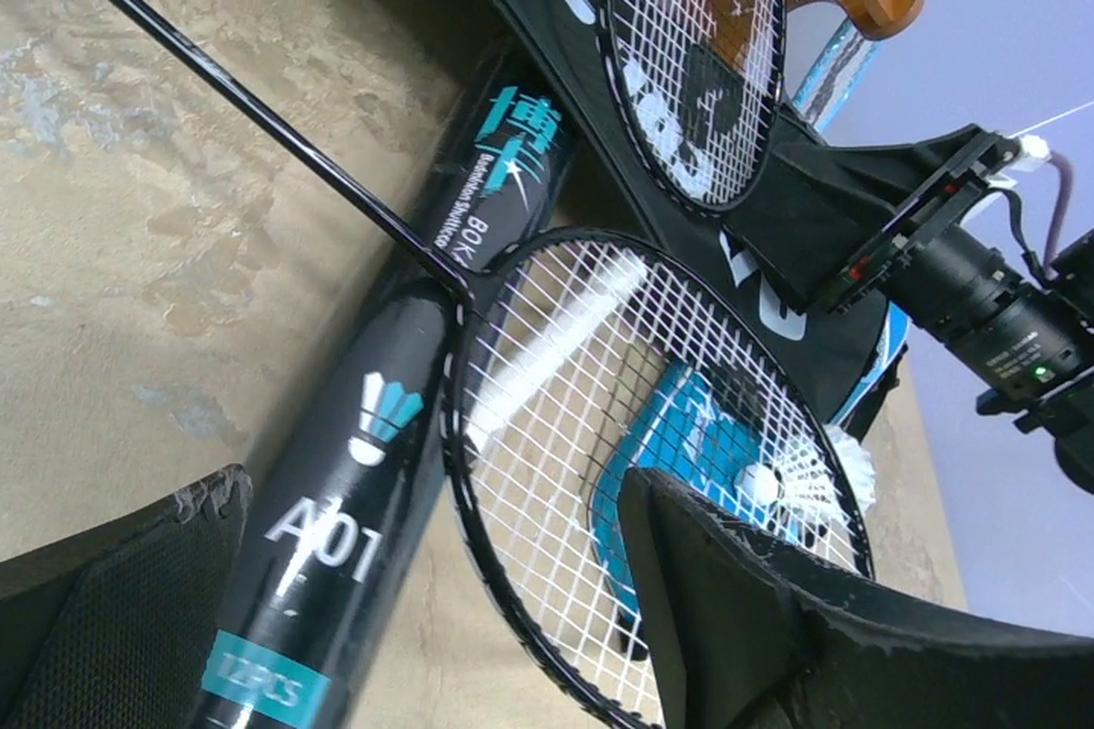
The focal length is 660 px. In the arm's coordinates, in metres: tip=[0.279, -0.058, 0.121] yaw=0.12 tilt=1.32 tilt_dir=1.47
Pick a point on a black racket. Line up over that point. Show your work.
Black racket: at (693, 52)
Where the gripper would land: (344, 513)
Offset right in the image ≈ 0.165 m
Offset up in the image ≈ 0.262 m
Image right, in the arm's axes = (cos(yaw), sin(yaw)) = (cos(0.12), sin(0.12)) = (0.993, 0.120)
Image up, in the arm's axes = (-sin(yaw), cos(yaw)) = (-0.120, 0.993)
Move = offset right × image right + offset up × image up = 0.165 × (0.993, 0.120) + 0.262 × (-0.120, 0.993) = (0.132, 0.280) m
Goal = tip + move = (0.279, -0.058) + (0.132, 0.280) = (0.411, 0.222) m
Length of the move = √(0.132² + 0.280²) = 0.310 m
Lined up to begin with (within 0.02 m)? 0.310 ≥ 0.02, so no
